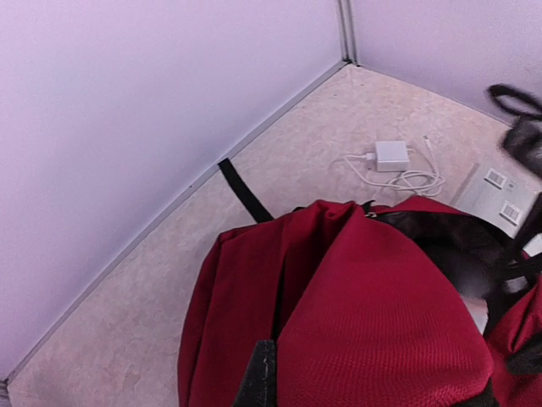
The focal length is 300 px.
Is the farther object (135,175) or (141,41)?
(135,175)

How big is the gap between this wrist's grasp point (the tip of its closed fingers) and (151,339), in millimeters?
379

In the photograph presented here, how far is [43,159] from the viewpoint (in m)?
0.34

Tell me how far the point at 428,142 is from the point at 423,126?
0.04 m

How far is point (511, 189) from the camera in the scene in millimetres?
364

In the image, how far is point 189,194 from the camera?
0.55 meters

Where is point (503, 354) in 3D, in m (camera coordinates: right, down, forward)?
(0.218, 0.141, 0.196)

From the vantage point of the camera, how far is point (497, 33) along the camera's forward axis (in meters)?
0.39

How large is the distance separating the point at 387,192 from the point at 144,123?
39.8 cm

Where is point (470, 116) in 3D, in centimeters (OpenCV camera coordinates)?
(39.3, -17.3, 48.5)

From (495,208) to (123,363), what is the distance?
606mm

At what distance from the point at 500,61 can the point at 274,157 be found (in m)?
0.50

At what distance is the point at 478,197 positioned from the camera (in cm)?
37.5

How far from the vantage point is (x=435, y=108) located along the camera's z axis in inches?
20.43

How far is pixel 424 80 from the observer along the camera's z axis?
1.997 ft

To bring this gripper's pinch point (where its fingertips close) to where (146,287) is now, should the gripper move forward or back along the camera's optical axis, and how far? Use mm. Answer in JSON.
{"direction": "forward", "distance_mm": 352}

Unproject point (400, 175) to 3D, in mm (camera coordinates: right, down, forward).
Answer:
(205, -45, 445)

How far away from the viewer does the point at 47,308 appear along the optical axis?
0.43 metres

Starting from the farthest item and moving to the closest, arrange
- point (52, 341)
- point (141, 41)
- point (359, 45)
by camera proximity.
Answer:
point (359, 45)
point (52, 341)
point (141, 41)

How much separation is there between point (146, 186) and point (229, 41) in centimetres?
29.4

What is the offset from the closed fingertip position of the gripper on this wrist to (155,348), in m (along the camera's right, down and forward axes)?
(-0.172, 0.160, 0.288)

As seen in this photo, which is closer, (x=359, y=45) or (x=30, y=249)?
(x=30, y=249)

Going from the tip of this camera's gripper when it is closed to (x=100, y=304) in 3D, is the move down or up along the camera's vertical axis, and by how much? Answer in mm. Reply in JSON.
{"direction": "down", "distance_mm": 126}

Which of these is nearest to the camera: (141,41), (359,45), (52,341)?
(141,41)

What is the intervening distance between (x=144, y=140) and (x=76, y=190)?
0.14m

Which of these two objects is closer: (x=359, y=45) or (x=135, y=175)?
(x=135, y=175)

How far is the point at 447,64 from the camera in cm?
52.8
